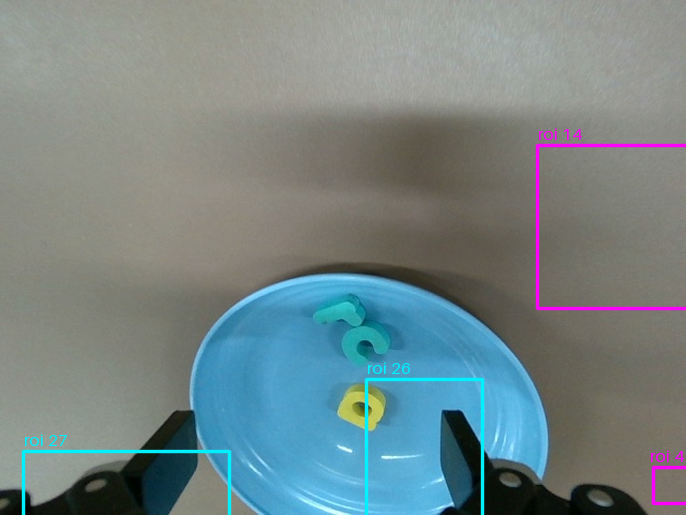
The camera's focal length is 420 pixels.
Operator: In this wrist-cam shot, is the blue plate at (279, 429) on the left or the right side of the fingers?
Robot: left
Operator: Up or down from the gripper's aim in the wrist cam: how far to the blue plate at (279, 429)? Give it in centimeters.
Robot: down by 5.1
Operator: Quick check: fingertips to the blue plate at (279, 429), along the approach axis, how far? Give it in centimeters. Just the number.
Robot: 9.1
